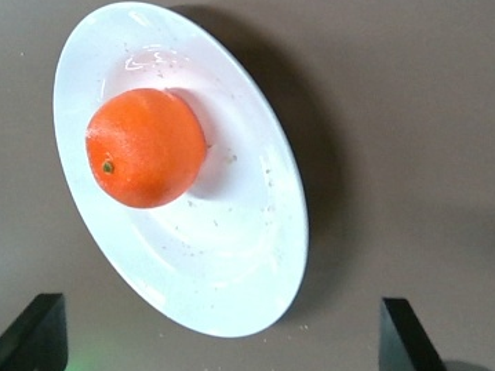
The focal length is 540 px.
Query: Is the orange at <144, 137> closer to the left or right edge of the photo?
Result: left
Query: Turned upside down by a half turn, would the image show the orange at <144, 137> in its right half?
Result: yes
